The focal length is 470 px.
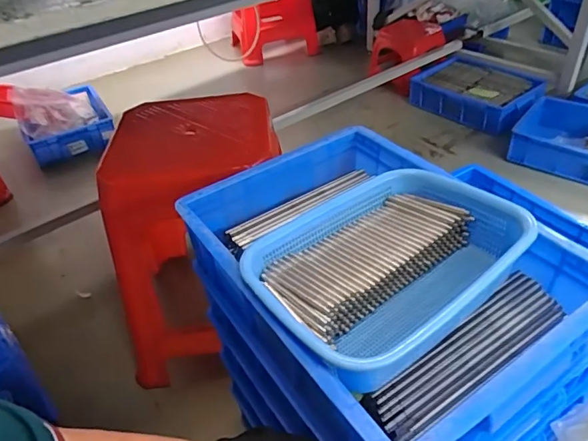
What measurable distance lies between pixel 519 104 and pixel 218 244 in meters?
1.416

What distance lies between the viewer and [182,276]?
3.919ft

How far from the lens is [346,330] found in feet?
1.585

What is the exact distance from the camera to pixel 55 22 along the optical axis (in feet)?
1.495

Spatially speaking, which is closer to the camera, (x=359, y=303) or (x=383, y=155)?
(x=359, y=303)

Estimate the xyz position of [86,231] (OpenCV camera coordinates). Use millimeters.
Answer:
(-590, 31, 1326)

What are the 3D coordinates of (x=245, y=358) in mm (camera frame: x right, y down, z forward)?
(-67, 189, 639)

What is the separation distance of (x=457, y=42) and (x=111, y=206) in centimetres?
168.0

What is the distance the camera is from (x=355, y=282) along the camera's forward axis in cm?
49.2

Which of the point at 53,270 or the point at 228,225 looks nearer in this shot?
the point at 228,225

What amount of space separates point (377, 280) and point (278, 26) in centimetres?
195.6

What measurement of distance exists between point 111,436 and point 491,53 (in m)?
2.242

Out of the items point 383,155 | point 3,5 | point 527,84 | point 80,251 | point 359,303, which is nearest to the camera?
point 359,303

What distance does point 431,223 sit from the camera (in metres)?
0.554

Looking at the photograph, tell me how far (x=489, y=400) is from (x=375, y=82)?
1570 millimetres

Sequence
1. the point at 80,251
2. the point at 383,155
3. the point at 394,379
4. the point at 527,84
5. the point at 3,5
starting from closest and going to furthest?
the point at 394,379 < the point at 3,5 < the point at 383,155 < the point at 80,251 < the point at 527,84

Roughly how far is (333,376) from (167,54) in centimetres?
208.7

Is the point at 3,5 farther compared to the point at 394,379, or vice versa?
the point at 3,5

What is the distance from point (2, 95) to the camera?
5.009 ft

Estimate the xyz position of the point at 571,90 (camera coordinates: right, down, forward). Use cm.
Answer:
(96.3, -45.3, 162.4)

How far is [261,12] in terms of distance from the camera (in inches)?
80.53

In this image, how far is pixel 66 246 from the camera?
1332 millimetres

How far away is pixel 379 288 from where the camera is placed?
50.6cm
